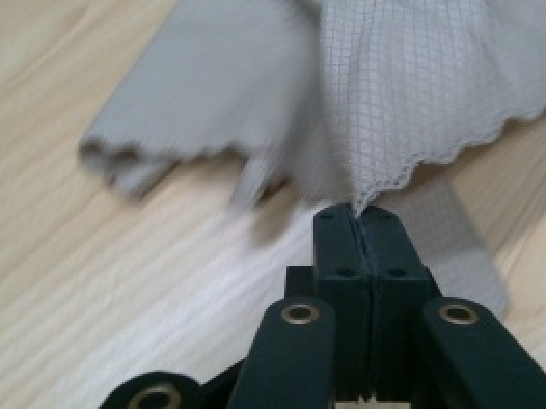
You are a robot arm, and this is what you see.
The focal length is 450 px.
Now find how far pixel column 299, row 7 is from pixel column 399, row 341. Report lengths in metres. Somewhere around 0.144 metres.
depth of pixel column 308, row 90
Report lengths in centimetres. Its depth is about 16.0 centimetres.
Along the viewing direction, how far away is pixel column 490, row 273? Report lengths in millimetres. Depth: 125 millimetres.
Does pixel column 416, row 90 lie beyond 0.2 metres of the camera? No
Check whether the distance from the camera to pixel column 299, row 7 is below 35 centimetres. Yes
